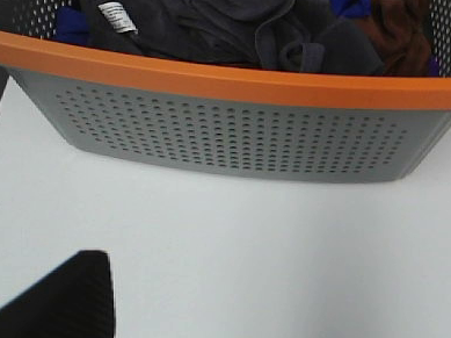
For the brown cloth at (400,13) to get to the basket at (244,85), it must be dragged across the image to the left.
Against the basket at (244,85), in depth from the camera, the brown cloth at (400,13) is farther.
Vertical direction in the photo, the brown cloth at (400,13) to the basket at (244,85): down.
